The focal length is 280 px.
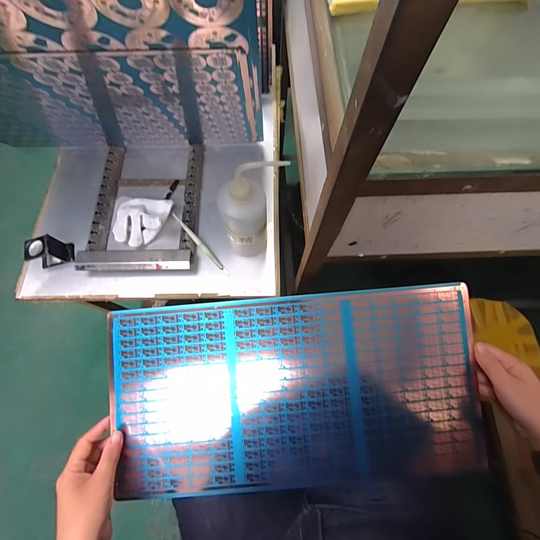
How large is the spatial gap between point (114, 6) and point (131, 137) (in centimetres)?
33.8

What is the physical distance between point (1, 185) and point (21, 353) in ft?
3.020

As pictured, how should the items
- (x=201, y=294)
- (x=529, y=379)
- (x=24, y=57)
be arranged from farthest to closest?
(x=201, y=294), (x=529, y=379), (x=24, y=57)

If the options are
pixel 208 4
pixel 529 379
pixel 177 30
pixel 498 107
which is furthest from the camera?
pixel 498 107

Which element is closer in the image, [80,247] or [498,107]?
[80,247]

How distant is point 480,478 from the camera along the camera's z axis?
0.365m

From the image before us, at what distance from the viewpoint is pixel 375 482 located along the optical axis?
1.200 ft

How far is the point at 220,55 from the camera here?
292mm

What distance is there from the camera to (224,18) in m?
0.244

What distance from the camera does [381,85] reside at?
15.5 centimetres

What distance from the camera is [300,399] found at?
0.377 m

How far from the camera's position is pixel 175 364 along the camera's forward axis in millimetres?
384

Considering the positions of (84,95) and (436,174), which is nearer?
(436,174)

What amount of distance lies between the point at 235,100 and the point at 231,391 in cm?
40.1

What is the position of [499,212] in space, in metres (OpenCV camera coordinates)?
(0.241, -0.061, 0.297)

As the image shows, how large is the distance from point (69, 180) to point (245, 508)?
650 millimetres

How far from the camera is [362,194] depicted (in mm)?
257

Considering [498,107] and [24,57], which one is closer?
[24,57]

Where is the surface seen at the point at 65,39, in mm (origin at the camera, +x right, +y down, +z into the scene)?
(-192, -216, 265)

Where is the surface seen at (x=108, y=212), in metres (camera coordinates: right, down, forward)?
(-0.310, -0.111, 0.543)

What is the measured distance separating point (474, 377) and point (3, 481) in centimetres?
122.2

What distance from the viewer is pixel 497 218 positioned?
0.312 meters

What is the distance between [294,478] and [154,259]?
39.2cm
